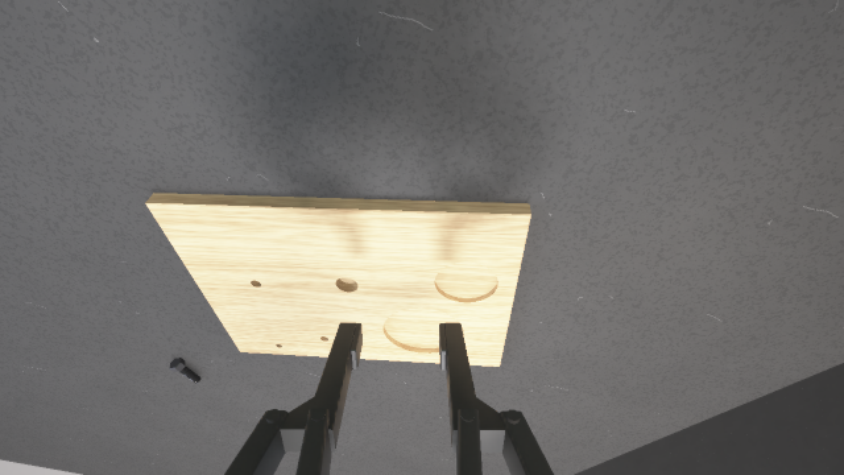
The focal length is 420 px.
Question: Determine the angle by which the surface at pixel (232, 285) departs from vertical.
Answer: approximately 90°

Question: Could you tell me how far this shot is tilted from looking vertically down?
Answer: approximately 45°

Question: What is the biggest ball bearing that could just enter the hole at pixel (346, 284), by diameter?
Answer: approximately 13 millimeters

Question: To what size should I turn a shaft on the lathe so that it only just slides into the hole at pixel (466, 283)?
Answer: approximately 34 millimeters

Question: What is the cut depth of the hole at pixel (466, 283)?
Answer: approximately 3 millimeters

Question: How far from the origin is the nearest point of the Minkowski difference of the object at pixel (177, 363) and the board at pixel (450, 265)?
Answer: approximately 64 millimeters

